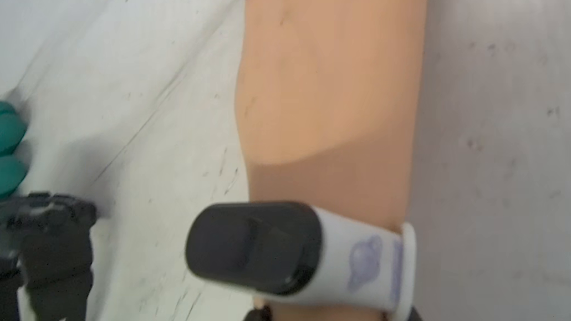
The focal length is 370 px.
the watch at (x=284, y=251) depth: 7 cm
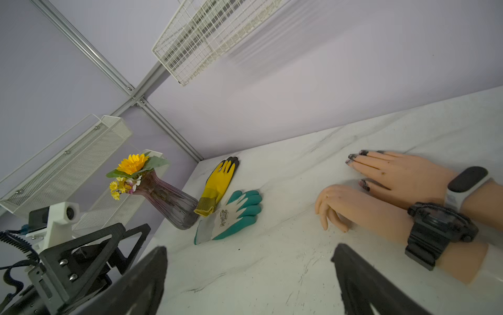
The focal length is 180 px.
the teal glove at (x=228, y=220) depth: 47 cm
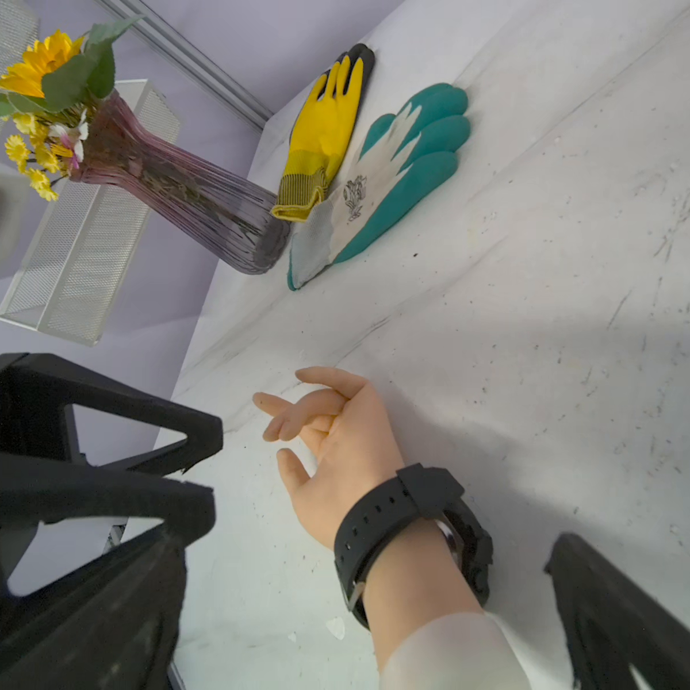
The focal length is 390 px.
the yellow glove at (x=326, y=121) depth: 47 cm
